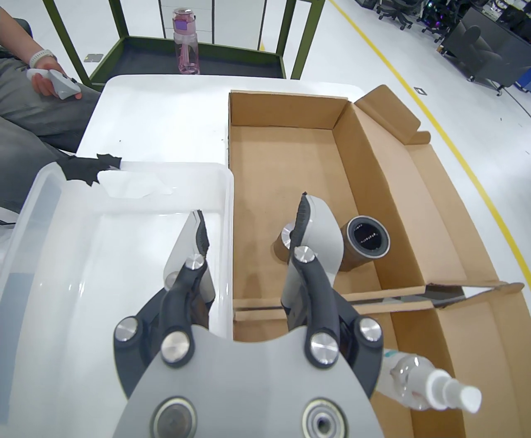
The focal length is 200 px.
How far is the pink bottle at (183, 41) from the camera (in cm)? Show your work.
Physical size ≈ 7.4 cm
Endpoints: (174, 42), (197, 40)
Size in pixels = √((197 − 174)² + (42 − 40)²) = 23 px
Distance from the camera = focal length × physical size ÷ size in pixels = 200 × 7.4 ÷ 23 = 64.3 cm
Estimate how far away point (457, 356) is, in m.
0.182
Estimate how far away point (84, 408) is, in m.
0.182
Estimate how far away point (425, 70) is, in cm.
213.5
